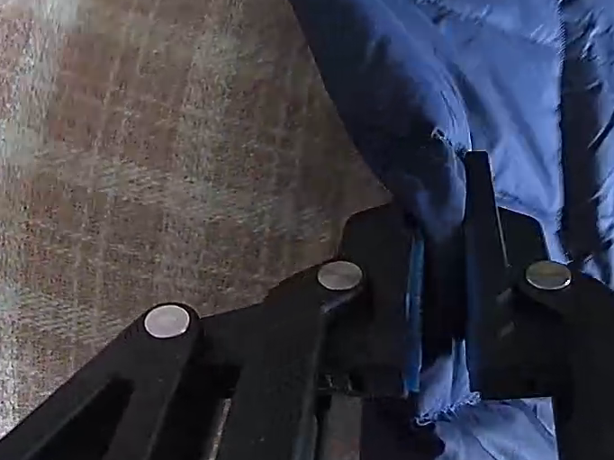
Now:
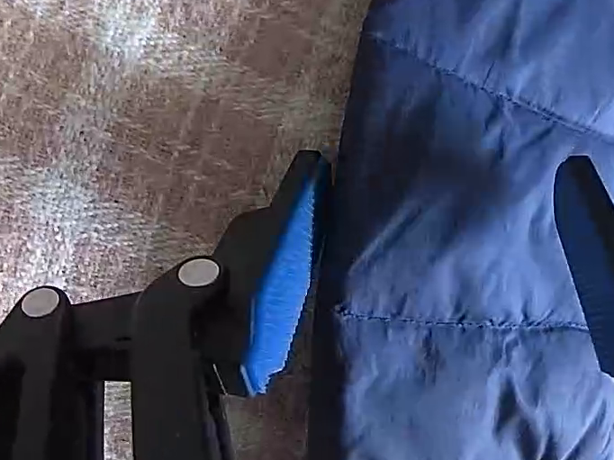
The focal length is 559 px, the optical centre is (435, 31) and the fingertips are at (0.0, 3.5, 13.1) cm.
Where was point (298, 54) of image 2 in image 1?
[201, 3]
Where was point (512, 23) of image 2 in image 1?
out of view
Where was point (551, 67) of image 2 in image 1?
out of view
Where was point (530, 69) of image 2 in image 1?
out of view
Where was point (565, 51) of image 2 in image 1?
out of view
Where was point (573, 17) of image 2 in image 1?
out of view
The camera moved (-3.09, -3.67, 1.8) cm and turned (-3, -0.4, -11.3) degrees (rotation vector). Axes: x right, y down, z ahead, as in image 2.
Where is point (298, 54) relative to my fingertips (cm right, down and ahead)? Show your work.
Match in image 1: (201, 3)
Lens distortion: significant, but it mostly cancels in the depth
Without the rotation = (201, 3) rotated by (3, 0.4, 11.3) degrees = (217, -71)
Disparity in y = -71 − 54 = -125 px
Pixels from centre = -71 − 31 = -102 px
Depth = (focal length × move down − pixels from centre × move ahead) ÷ disparity = (559 × (-3.67) − (-102) × 1.8) ÷ (-125) = (-2051.53 − (-183.6)) ÷ (-125) = -1867.93 ÷ (-125) = 14.9 cm
Right of the camera = (x − centre x) × depth ÷ focal length = (298 − 435) × 14.9 ÷ 559 = -3.7 cm
Down from the camera = (y − centre y) × depth ÷ focal length = (54 − 31) × 14.9 ÷ 559 = 0.6 cm
From the fingertips = (right, down, depth) − fingertips = (-3.7, 0.6, 14.9) − (0.0, 3.5, 13.1) = (-3.7, -2.9, 1.8) cm
Is that point where the fingertips would close? no
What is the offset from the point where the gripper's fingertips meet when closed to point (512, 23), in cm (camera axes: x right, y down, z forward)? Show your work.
Match in image 1: out of view, so can't triangulate
Estimated depth ≈ 15.7 cm
Right of the camera = (x − centre x) × depth ÷ focal length = (512 − 435) × 15.7 ÷ 559 = 2.2 cm
Down from the camera = (y − centre y) × depth ÷ focal length = (23 − 31) × 15.7 ÷ 559 = -0.2 cm
From the fingertips = (right, down, depth) − fingertips = (2.2, -0.2, 15.7) − (0.0, 3.5, 13.1) = (2.2, -3.7, 2.6) cm
Is that point where the fingertips would close? no
